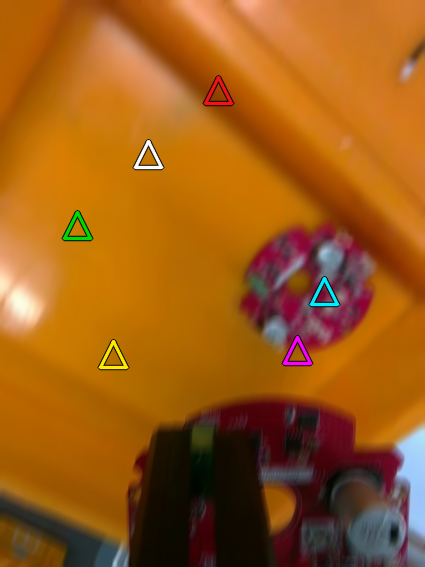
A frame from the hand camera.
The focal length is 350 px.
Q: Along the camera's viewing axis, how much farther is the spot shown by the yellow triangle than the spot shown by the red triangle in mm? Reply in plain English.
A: 74 millimetres farther.
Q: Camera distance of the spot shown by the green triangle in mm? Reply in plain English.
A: Close to 231 millimetres.
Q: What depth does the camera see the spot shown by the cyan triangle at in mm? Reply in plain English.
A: It's 247 millimetres away.
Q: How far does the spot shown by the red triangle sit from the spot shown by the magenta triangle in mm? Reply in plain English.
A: ~195 millimetres
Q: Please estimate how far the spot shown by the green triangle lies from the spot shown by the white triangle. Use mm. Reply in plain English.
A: Best guess: 66 millimetres.
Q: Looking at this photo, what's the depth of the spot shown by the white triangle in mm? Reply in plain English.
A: Estimated at 216 millimetres.
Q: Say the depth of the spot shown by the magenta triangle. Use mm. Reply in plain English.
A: Close to 277 millimetres.
